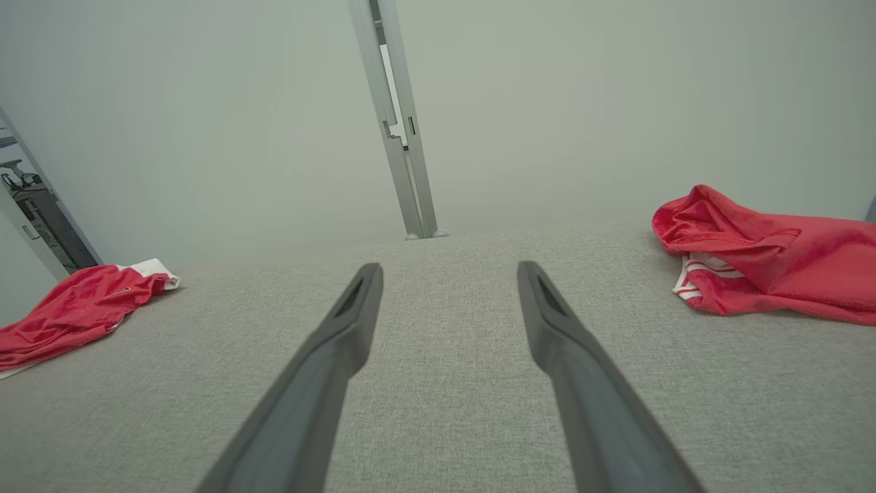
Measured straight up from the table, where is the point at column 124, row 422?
Its height is 0 mm.
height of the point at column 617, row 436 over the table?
It's 144 mm up.
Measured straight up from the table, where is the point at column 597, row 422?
It's 144 mm up.
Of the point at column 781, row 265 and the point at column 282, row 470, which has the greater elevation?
The point at column 282, row 470 is higher.
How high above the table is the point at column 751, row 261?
It's 41 mm up.
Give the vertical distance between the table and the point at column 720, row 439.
It's 0 mm up.
